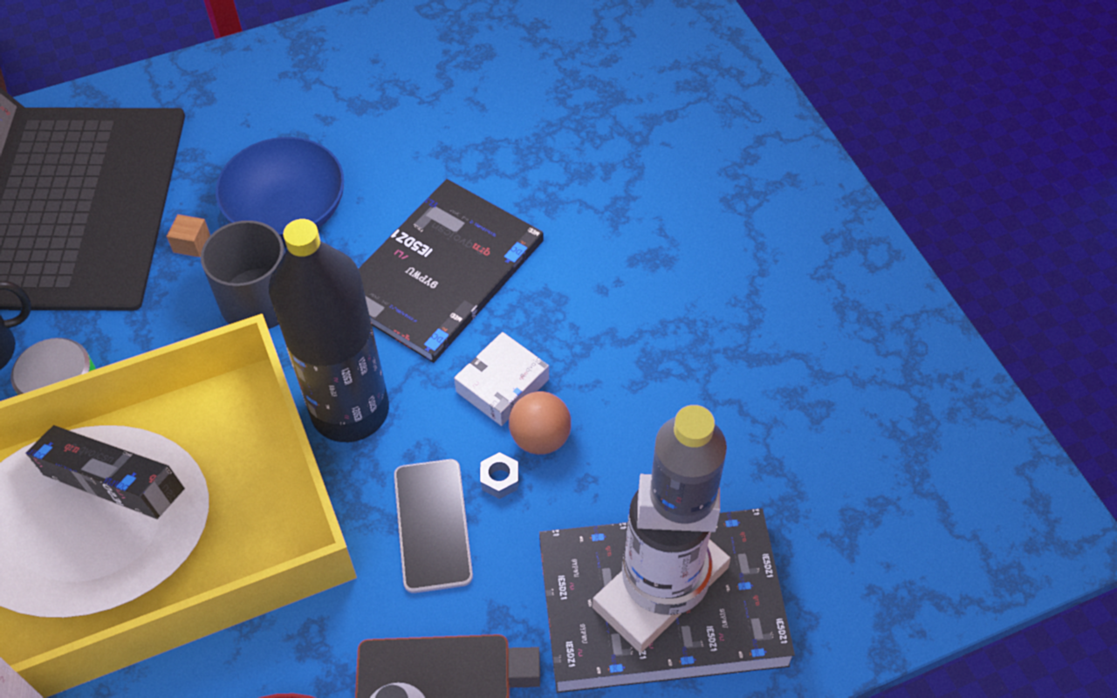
Input: For the ball at pixel (540, 422) and the bottle at pixel (688, 466), whose distance to the camera is larger? Answer in a sentence.
Output: It's the ball.
Input: how far away is the spot at (687, 624) from the camera in this shot
Tell me briefly.
Output: Somewhere near 1.25 m.
Input: depth from camera for the book at pixel (694, 640)
Tell me briefly.
Output: Roughly 1.24 m from the viewpoint.
Input: Based on this photo, what's the distance between the spot at (1065, 511) and the block at pixel (524, 667)? Tell me briefly.
Output: 0.59 m or so.
